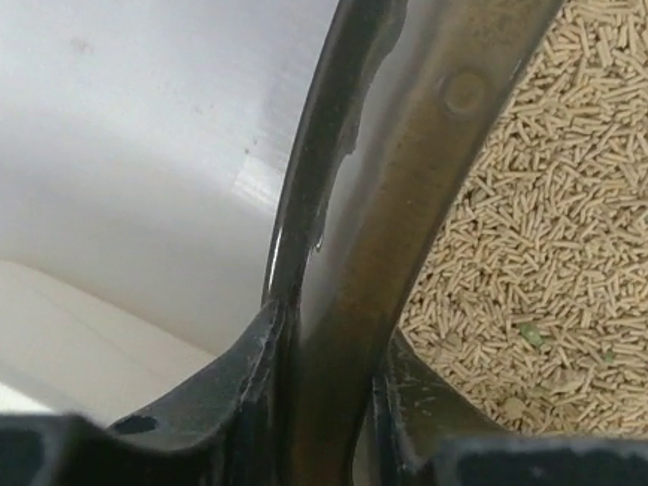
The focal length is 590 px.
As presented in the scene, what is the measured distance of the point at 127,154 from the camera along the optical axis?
22.6 centimetres

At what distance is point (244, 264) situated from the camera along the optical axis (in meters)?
0.231

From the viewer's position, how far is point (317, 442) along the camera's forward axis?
10.5 centimetres

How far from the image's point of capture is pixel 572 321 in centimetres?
18.8

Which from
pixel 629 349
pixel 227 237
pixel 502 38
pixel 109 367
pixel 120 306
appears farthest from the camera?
pixel 120 306

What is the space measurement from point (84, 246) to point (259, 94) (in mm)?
103

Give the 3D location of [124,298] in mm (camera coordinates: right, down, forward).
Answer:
(-84, 24, 252)

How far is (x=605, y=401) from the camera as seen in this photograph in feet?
0.611

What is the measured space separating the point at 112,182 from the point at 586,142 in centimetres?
17.2

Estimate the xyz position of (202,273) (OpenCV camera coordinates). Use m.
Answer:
(-0.048, 0.012, 0.238)

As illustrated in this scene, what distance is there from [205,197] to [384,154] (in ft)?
0.500

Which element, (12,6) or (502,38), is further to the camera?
(12,6)

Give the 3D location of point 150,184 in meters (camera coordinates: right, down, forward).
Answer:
(-0.066, -0.023, 0.229)

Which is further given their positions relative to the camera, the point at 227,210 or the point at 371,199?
the point at 227,210

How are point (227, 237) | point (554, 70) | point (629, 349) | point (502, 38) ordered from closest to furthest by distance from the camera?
point (502, 38) < point (554, 70) < point (629, 349) < point (227, 237)

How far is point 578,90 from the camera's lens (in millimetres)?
163

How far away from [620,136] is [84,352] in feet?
0.626

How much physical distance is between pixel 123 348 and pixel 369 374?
0.151 m

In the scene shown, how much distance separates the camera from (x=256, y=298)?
235 millimetres

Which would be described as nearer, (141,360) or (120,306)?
(141,360)

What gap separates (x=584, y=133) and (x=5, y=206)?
22.6 centimetres

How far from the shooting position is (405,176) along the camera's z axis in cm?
8.2

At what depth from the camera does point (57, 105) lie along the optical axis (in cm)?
22.6
